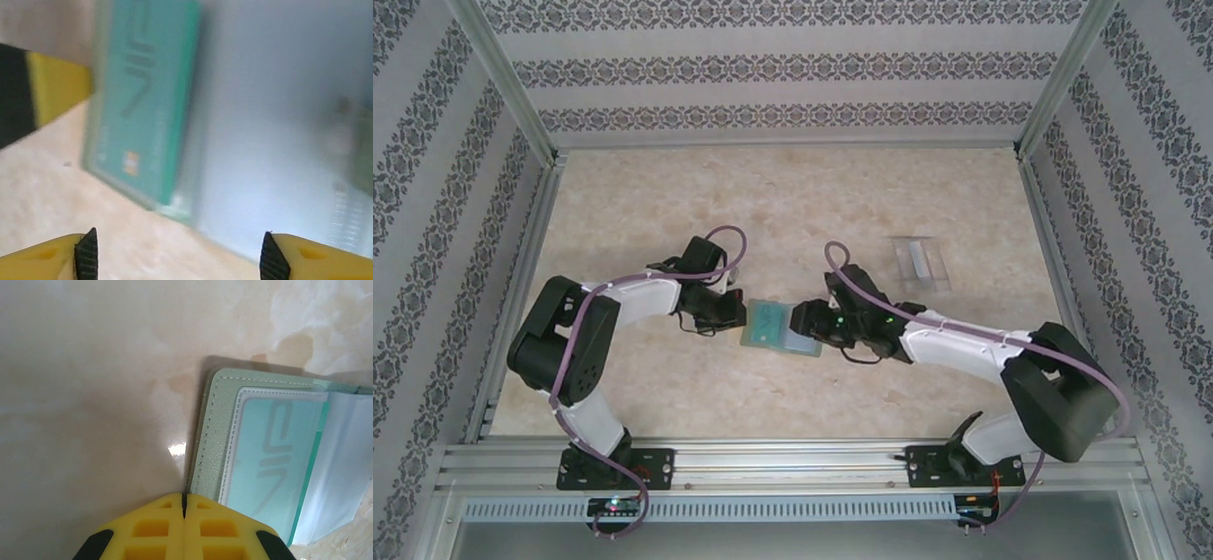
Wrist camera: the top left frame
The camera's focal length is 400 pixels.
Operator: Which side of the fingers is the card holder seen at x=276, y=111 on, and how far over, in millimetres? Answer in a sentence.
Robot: Laterally, the card holder seen at x=276, y=111 lies away from the gripper tips by 34 millimetres right.
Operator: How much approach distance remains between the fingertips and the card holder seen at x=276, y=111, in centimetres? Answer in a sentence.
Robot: Along the tool axis, the card holder seen at x=276, y=111 sits beyond the tool tip by 5.1 centimetres.
